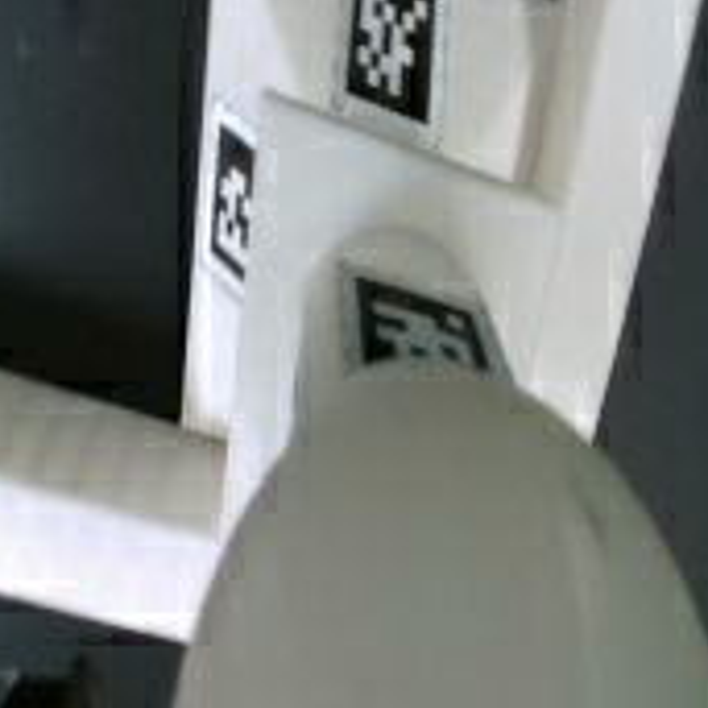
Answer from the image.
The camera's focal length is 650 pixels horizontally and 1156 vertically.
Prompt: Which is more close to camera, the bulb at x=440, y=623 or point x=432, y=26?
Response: Going with the bulb at x=440, y=623.

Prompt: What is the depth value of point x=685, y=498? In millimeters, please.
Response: It's about 216 mm away.

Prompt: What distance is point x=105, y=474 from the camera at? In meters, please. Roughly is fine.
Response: Looks like 0.17 m.

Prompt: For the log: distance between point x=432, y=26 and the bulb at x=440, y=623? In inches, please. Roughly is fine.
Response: Straight line: 5 in.

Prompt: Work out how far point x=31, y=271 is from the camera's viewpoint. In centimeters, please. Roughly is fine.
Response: 18 cm or so.

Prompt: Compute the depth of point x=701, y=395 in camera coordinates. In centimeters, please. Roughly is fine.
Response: Somewhere near 21 cm.

